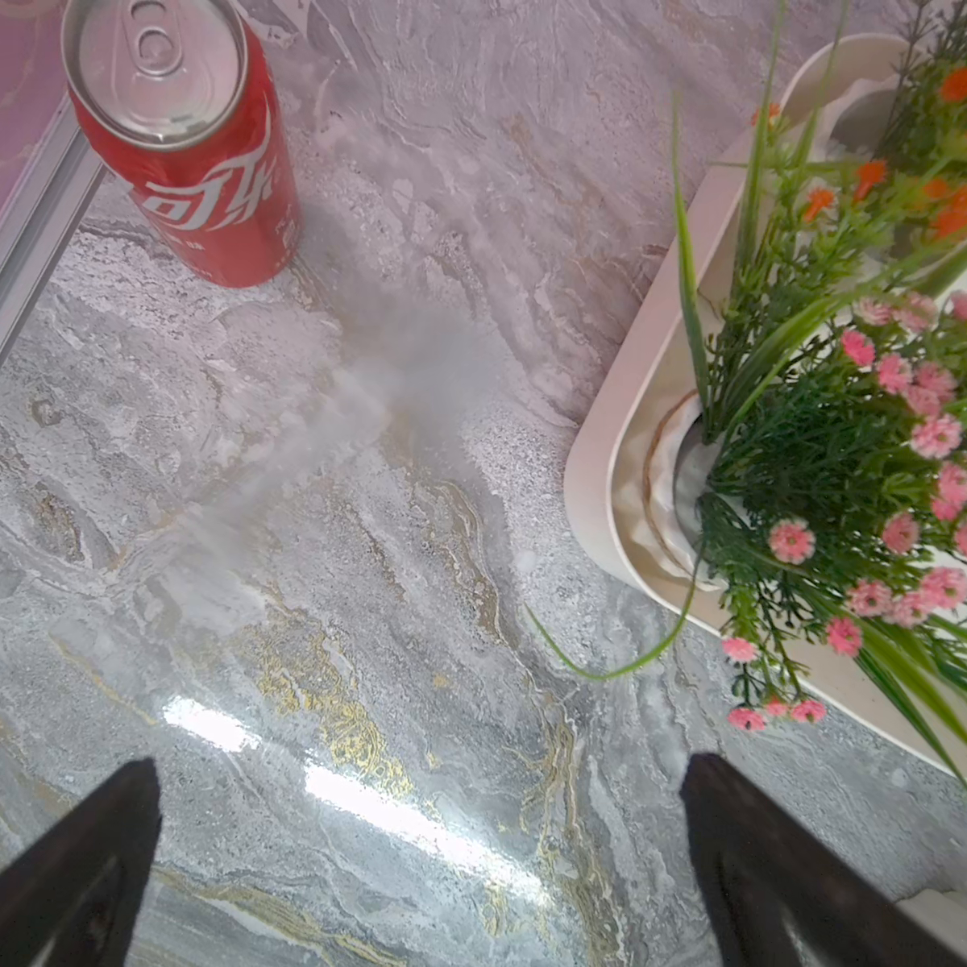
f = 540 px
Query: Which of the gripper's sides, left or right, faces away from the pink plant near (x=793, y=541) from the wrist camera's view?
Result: left
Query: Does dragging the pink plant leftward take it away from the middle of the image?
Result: no
